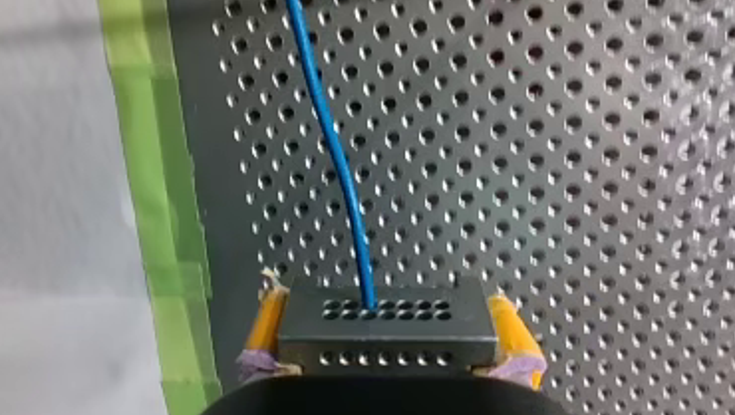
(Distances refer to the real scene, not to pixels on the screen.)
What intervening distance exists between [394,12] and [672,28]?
0.143m

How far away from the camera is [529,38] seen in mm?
318

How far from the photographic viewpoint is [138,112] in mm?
359

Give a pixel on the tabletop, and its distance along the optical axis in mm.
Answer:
(553, 167), 339 mm

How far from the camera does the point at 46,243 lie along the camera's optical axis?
0.404 meters

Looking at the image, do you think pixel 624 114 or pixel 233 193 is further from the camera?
pixel 233 193

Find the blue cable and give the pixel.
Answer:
(338, 157)

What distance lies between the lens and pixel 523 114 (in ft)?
1.087

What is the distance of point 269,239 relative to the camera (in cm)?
37.6

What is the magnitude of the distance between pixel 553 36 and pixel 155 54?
0.723 ft

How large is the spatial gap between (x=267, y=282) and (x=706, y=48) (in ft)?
0.932

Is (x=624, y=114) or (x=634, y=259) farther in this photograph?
(x=634, y=259)

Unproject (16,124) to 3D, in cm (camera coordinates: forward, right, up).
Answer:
(38.0, -21.8, 5.2)

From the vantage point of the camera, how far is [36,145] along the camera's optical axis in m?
0.382

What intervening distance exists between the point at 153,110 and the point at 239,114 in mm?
52

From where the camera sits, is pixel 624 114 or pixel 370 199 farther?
pixel 370 199

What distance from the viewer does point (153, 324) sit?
1.343 ft

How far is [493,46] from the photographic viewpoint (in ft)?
1.055

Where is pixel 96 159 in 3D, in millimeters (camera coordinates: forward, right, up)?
(376, -168, 29)
